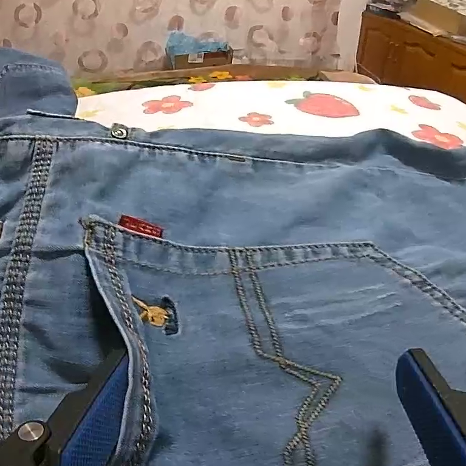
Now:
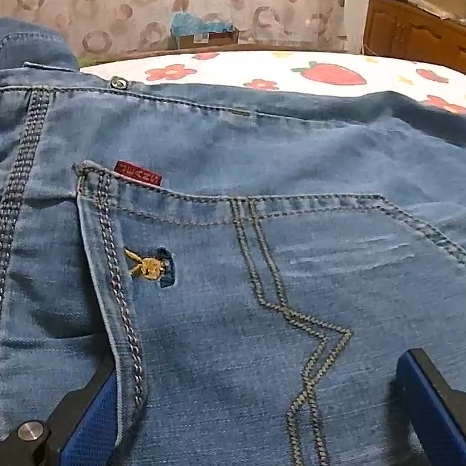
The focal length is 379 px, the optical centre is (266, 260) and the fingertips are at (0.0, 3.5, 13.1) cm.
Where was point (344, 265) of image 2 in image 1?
[335, 316]
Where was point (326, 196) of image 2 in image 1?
[319, 246]
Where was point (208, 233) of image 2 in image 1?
[209, 283]
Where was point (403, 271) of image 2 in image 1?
[390, 319]
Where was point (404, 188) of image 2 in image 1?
[395, 232]
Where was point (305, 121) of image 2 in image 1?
[299, 164]
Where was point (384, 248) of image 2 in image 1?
[373, 298]
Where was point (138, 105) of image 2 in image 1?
[139, 155]
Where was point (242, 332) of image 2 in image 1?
[242, 380]
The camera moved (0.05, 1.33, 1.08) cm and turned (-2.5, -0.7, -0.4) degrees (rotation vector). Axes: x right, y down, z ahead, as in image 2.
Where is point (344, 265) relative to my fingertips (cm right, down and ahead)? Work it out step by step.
In image 1: (335, 316)
Lens distortion: small
With the camera's turn undone = (335, 316) rotated by (2.5, 0.7, 0.4) degrees = (339, 300)
Disparity in y = 300 - 265 = 35 px
Pixels from centre = 300 - 260 = 40 px
Depth = (focal length * move down - pixels from centre * move ahead) / disparity = (379 * 1.33 - 40 * 1.08) / 35 = (504.07 - 43.2) / 35 = 460.87 / 35 = 13.2 cm
Right of the camera = (x - centre x) * depth / focal length = (344 - 266) * 13.2 / 379 = 2.7 cm
Down from the camera = (y - centre y) * depth / focal length = (265 - 260) * 13.2 / 379 = 0.2 cm
From the fingertips = (right, down, depth) - fingertips = (2.7, 0.2, 13.2) - (0.0, 3.5, 13.1) = (2.7, -3.3, 0.1) cm
Between the fingers? no
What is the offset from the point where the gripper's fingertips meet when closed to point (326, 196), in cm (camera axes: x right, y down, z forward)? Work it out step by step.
In image 1: (319, 246)
Lens distortion: small
With the camera's turn undone = (319, 246) rotated by (2.5, 0.7, 0.4) degrees = (324, 230)
Disparity in y = 230 - 196 = 34 px
Pixels from centre = 230 - 260 = -30 px
Depth = (focal length * move down - pixels from centre * move ahead) / disparity = (379 * 1.33 - (-30) * 1.08) / 34 = (504.07 - (-32.4)) / 34 = 536.47 / 34 = 15.8 cm
Right of the camera = (x - centre x) * depth / focal length = (326 - 266) * 15.8 / 379 = 2.5 cm
Down from the camera = (y - centre y) * depth / focal length = (196 - 260) * 15.8 / 379 = -2.7 cm
From the fingertips = (right, down, depth) - fingertips = (2.5, -2.7, 15.8) - (0.0, 3.5, 13.1) = (2.5, -6.2, 2.7) cm
Between the fingers? no
